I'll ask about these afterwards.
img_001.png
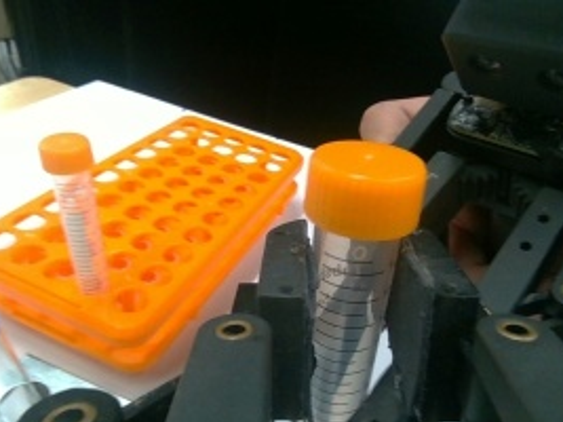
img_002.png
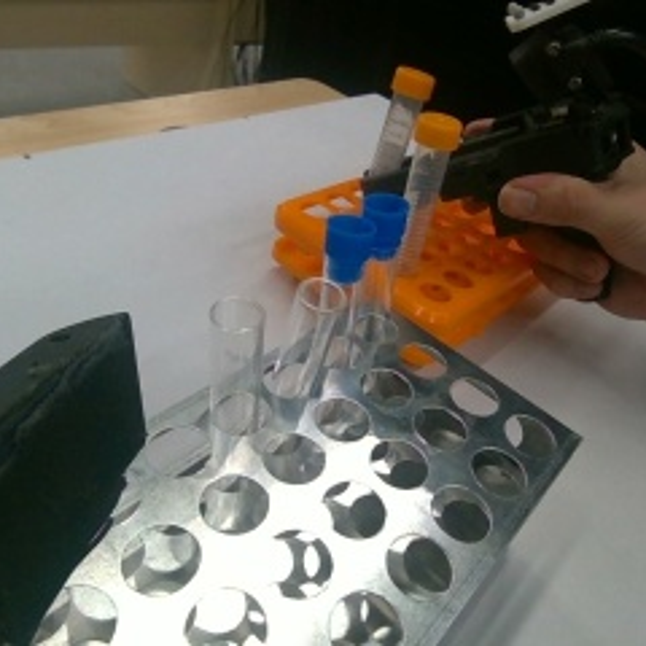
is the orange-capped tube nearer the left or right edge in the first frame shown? Left.
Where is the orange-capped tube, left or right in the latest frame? Right.
